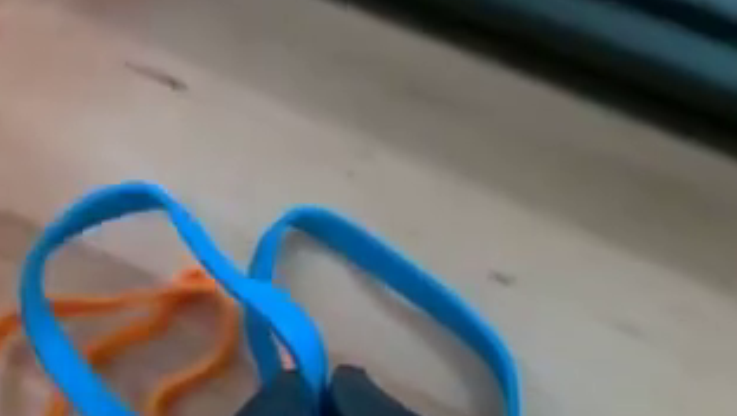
**Question:** Give the depth of the spot at pixel column 631, row 202 relative to the camera. Roughly is fine.
**Answer:** 6in.

**Question:** What's the depth to the spot at pixel column 650, row 187? Roughly is fine.
**Answer:** 6in.

**Question:** Range to the spot at pixel column 728, row 171? Roughly is fine.
**Answer:** 6in.

**Question:** From this vantage point, how far off is the spot at pixel column 154, row 339? Roughly is fine.
**Answer:** 6in.

**Question:** From where this photo was taken, how far away is the spot at pixel column 622, row 379? Roughly is fine.
**Answer:** 6in.

**Question:** Are the camera and the spot at pixel column 480, row 223 separated by more than 3in? Answer yes or no.
**Answer:** Yes.

**Question:** What's the range from the camera to the spot at pixel column 154, row 109? Roughly is fine.
**Answer:** 6in.

